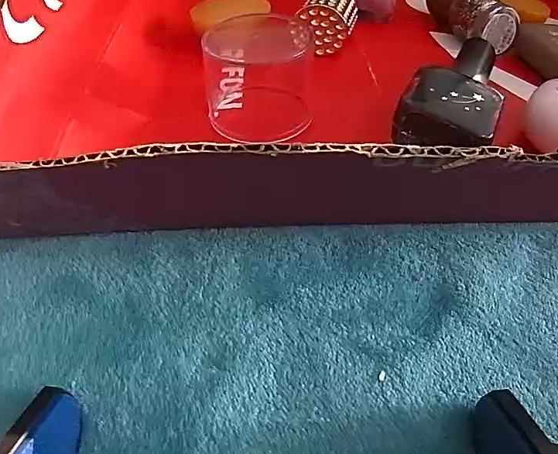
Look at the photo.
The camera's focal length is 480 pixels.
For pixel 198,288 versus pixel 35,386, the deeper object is pixel 198,288.
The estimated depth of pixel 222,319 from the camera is 13.0 cm.
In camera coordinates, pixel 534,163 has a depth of 11.4 cm.
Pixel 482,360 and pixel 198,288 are 8.4 cm apart.
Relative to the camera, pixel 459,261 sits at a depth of 14.3 cm.
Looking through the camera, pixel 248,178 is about 12.1 cm away.
